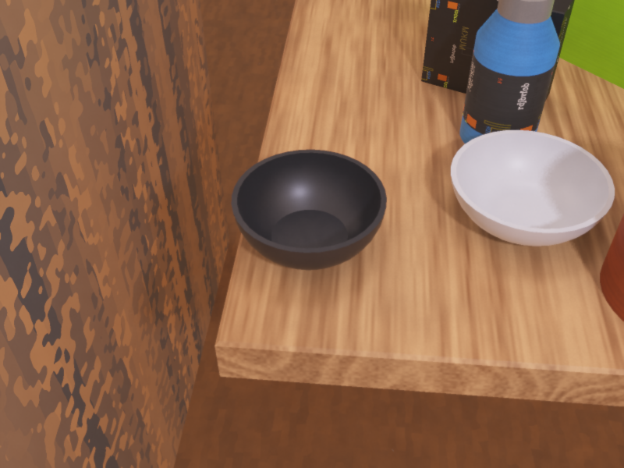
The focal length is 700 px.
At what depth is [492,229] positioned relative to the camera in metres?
0.371

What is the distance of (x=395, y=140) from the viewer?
1.514 ft

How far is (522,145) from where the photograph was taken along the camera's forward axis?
421 mm

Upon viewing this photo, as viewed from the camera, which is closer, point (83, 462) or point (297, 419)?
point (83, 462)

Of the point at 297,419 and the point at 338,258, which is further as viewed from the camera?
the point at 297,419

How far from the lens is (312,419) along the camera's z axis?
1.054 meters

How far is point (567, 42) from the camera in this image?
0.523 meters

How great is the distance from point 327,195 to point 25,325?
268 mm

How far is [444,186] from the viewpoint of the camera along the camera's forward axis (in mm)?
428

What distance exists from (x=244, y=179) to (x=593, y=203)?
194 mm

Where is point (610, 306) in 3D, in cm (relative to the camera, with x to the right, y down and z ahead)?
(15.2, 3.7, 36.0)

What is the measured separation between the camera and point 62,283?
0.586 meters

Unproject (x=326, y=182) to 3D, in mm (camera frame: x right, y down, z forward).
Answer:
(8, -30, 407)

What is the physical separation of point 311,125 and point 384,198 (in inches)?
4.79

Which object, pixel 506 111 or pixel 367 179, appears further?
pixel 506 111

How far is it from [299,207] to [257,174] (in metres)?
0.033

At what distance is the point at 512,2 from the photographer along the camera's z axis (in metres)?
0.388
